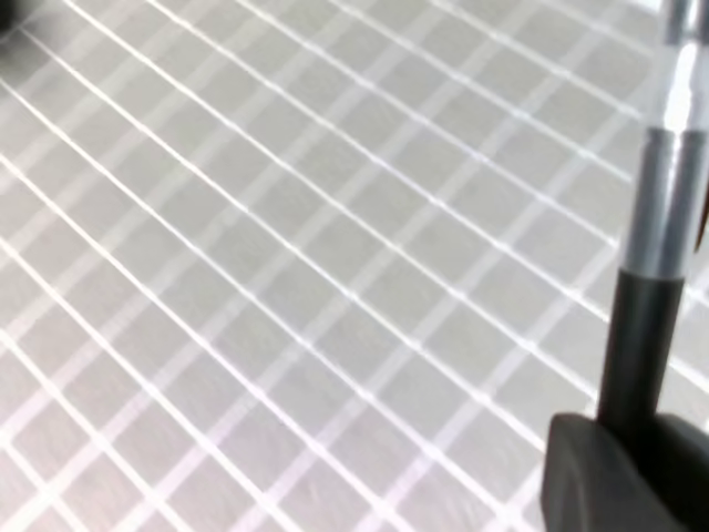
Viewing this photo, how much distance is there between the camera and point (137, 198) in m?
0.408

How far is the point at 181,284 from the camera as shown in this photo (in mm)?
384

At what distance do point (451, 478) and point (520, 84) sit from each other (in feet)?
0.762

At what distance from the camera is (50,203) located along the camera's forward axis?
41.3 cm

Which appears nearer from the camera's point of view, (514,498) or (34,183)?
(514,498)

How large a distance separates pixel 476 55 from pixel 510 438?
23.1cm

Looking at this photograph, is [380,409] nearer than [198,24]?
Yes

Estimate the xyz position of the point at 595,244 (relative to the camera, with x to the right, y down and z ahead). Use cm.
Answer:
(13.4, -2.2, 35.9)

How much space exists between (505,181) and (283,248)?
13.2cm

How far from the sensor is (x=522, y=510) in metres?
0.320

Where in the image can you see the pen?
(654, 254)

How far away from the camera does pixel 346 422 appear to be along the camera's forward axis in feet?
1.131

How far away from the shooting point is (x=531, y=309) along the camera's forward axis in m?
0.353

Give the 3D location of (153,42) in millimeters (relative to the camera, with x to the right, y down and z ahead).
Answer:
(-126, -162, 451)

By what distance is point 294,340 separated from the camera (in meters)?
0.364

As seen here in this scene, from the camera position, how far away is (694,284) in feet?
1.119

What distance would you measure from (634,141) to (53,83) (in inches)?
14.29
